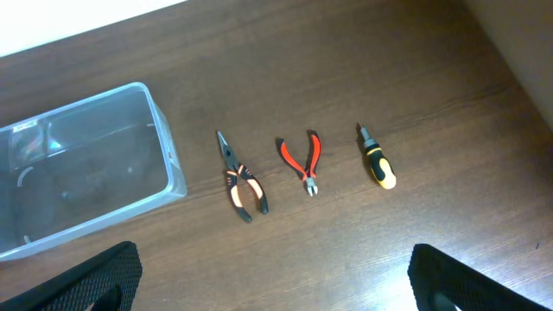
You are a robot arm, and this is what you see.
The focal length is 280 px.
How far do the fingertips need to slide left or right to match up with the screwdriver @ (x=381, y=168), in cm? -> Right: 17.2 centimetres
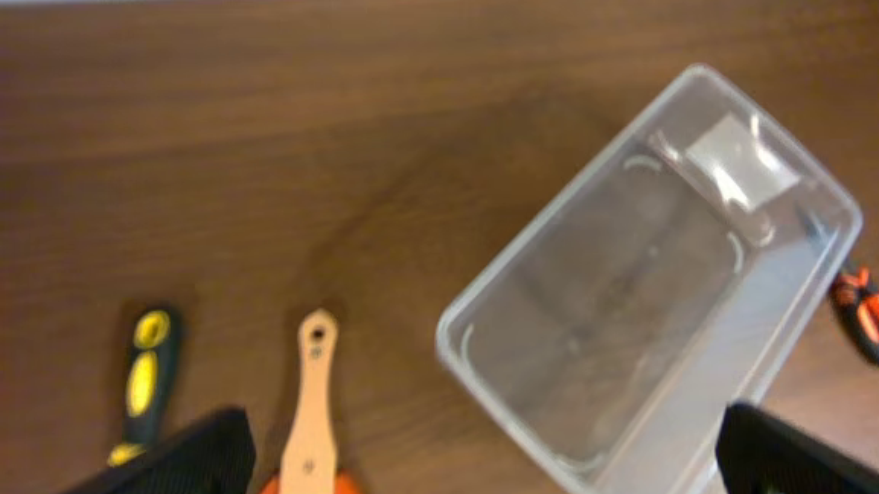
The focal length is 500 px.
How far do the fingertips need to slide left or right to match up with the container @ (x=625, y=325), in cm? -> Right: 11.7 centimetres
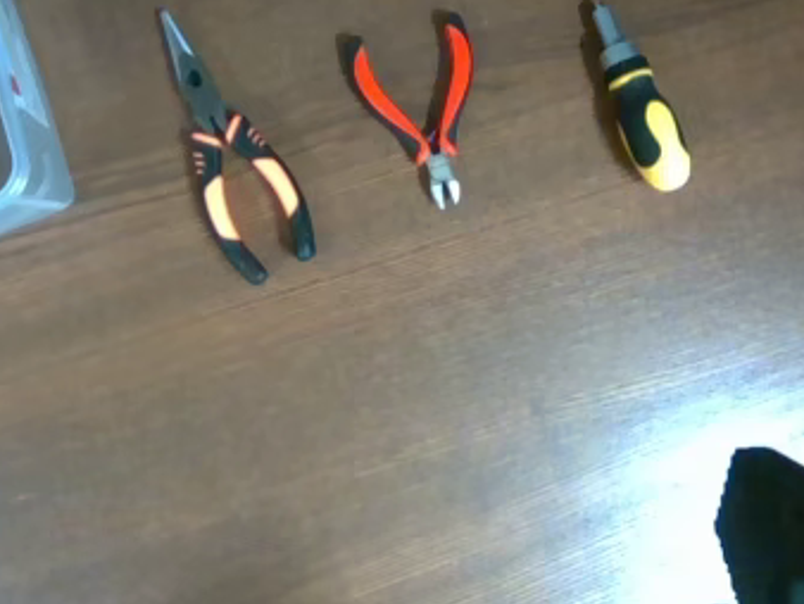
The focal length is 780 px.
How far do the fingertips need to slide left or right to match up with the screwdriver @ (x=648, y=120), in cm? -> Right: 16.3 centimetres
